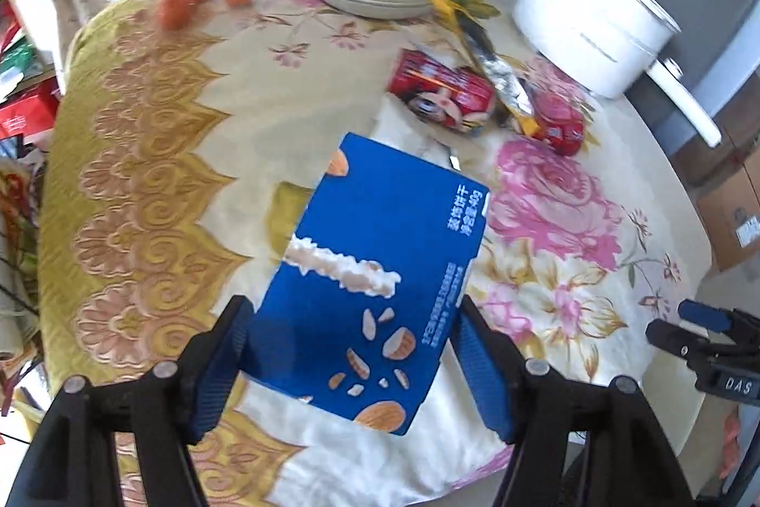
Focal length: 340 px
Were the yellow-and-silver wrapper exchanged with an item placed at the very middle of the picture, in which direction, right or left, would the yellow-and-silver wrapper be carried? left
The yellow-and-silver wrapper would end up on which side, right or left, if the picture were turned through 360°? right
